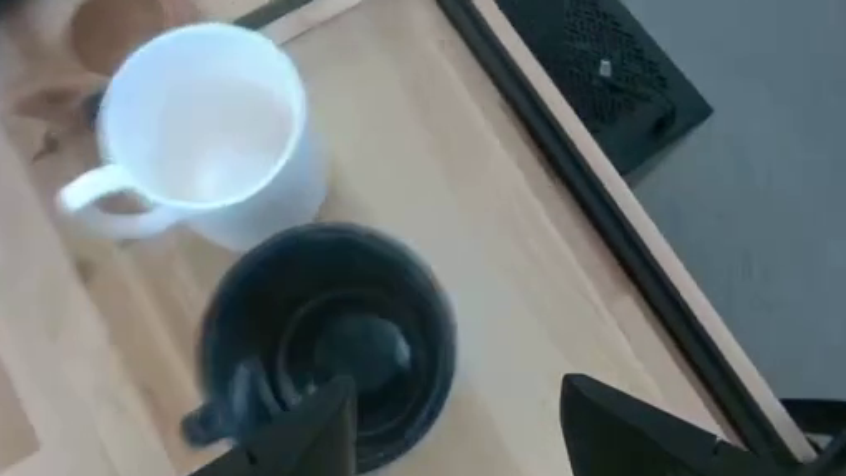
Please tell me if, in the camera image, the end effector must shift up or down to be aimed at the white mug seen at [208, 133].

up

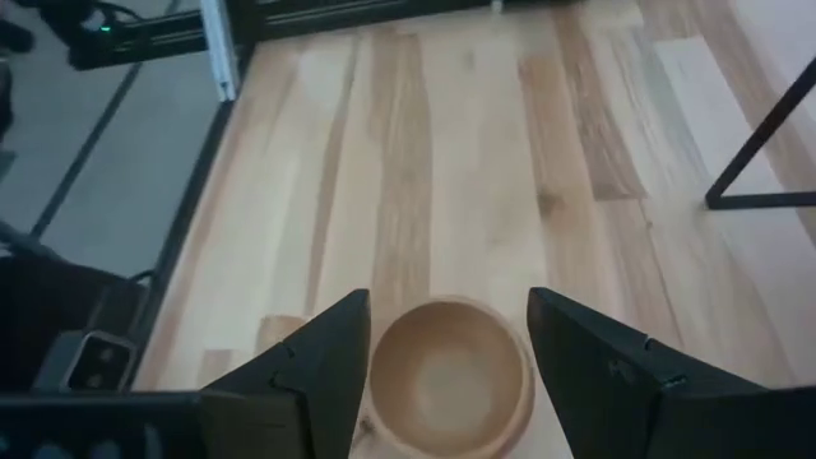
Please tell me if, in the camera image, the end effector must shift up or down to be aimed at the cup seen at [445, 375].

down

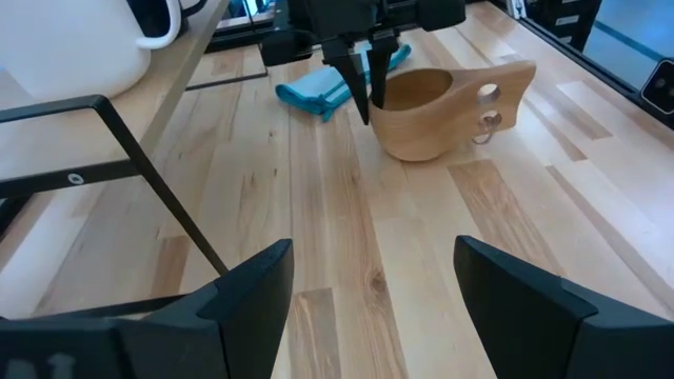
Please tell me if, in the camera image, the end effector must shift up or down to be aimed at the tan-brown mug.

up

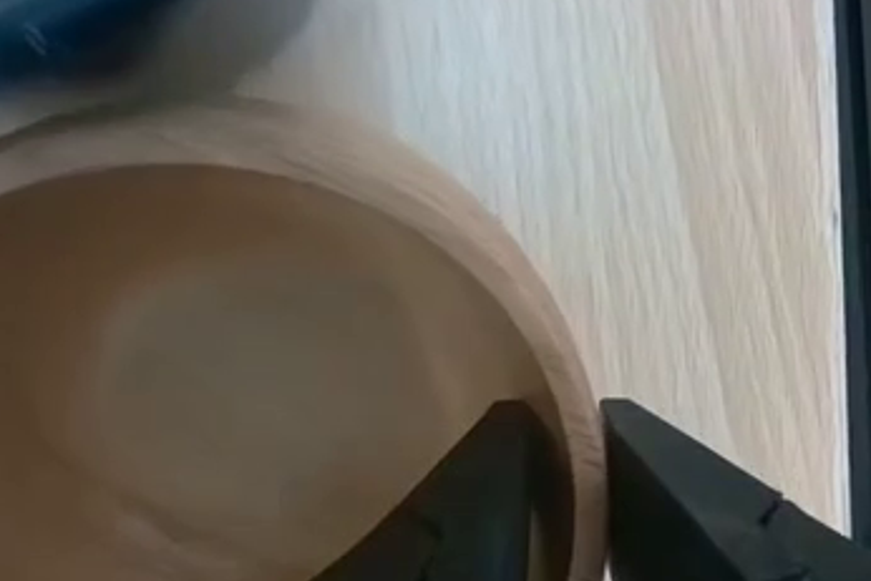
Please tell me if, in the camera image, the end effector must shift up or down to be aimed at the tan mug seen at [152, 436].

down

